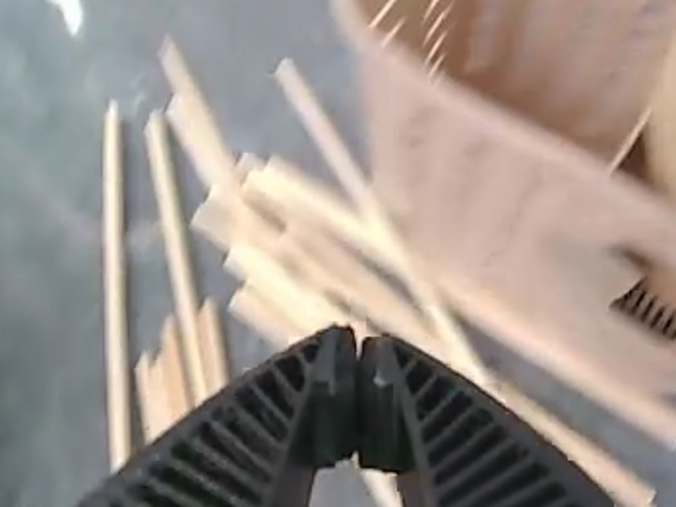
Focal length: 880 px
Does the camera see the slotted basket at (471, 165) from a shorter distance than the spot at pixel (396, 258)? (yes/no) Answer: yes
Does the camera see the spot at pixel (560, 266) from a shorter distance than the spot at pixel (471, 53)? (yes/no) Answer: yes
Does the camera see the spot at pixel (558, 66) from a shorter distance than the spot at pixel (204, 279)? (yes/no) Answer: yes
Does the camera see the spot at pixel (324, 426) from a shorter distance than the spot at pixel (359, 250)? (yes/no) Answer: yes
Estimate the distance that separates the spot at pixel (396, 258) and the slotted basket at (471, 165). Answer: 4.7 inches
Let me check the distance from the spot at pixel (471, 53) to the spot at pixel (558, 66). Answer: 1.3 inches
